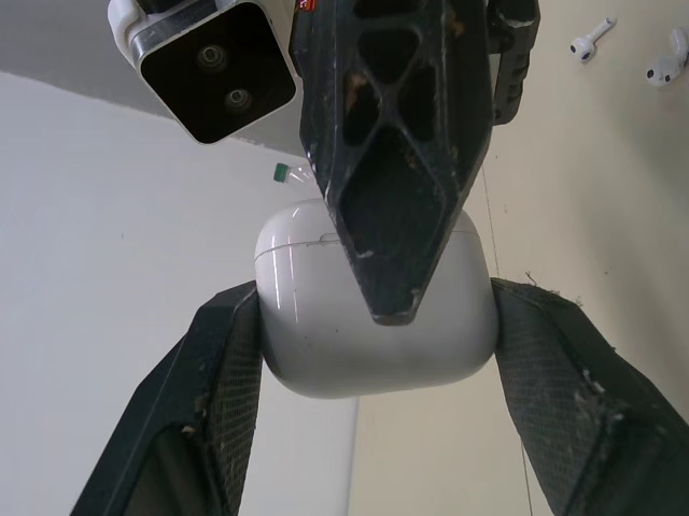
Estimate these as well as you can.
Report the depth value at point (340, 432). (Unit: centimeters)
About 64.7 cm.

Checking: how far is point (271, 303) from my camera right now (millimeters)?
About 88 mm.

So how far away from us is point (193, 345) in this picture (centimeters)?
About 7.0 cm.

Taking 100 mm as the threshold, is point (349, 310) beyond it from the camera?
No.

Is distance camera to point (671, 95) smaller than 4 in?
No.

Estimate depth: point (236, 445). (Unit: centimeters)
About 7.1 cm.

